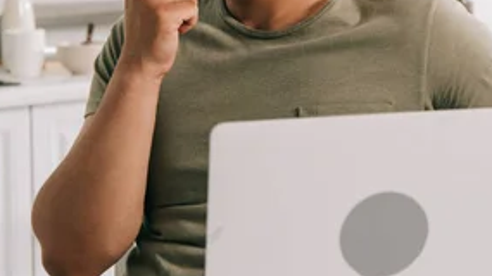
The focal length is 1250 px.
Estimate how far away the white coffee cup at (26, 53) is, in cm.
270.9
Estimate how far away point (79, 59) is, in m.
2.805
